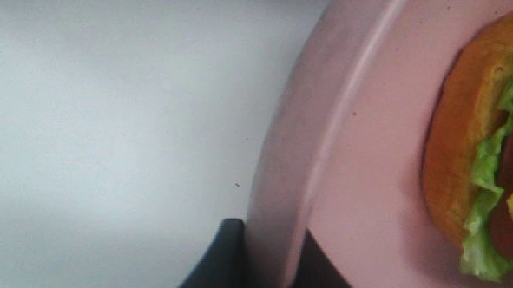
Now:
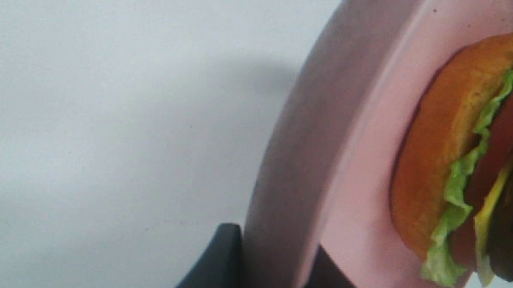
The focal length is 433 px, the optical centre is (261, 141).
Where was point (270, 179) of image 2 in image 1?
moved
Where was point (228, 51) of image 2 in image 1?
out of view
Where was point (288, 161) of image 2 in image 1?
moved
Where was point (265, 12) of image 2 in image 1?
[130, 248]
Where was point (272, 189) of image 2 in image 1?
moved
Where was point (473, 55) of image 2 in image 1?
moved
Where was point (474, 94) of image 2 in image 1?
moved
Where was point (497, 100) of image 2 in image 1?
moved
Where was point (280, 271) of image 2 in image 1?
on the gripper
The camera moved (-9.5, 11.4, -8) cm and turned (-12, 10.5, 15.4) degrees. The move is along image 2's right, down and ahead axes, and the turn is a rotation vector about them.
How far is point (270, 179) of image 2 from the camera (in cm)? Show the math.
In image 1: it moved, so can't triangulate
Estimated depth ~ 8.9 cm
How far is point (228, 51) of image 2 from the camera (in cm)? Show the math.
In image 1: out of view, so can't triangulate
Estimated depth ~ 27.2 cm
